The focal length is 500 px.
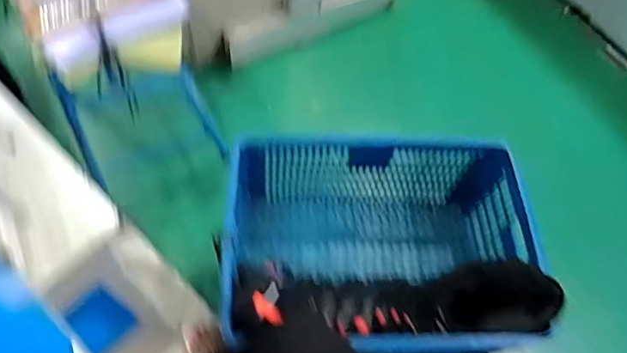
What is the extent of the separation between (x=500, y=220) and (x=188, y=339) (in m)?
0.71

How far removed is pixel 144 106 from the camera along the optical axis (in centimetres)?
131.9

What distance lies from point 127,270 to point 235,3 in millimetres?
728

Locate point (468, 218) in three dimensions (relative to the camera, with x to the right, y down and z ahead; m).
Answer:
(0.367, 0.098, 1.212)

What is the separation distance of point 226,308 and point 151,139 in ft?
2.06

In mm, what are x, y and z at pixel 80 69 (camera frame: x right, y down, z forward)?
(-402, -183, 838)

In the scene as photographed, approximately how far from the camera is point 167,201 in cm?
125.4

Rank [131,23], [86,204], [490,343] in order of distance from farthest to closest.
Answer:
[490,343] → [131,23] → [86,204]

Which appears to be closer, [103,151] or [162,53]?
[162,53]

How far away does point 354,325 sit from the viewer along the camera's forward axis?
39.72 inches

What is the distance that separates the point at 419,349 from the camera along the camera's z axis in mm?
944

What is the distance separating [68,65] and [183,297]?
21.47 inches

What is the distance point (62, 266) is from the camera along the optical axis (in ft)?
1.70

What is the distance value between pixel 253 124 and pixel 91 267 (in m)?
0.63

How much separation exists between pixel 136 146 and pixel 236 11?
1.497 feet

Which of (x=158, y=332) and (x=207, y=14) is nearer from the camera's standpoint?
(x=158, y=332)

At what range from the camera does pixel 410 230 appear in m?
1.28

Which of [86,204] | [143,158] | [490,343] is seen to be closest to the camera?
[86,204]

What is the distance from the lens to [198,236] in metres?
1.20

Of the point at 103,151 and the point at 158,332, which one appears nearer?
the point at 158,332

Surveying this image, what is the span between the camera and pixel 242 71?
4.716 ft

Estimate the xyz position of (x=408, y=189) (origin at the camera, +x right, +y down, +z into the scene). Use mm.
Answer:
(243, 32, 1305)

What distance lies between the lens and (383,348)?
94.6 centimetres
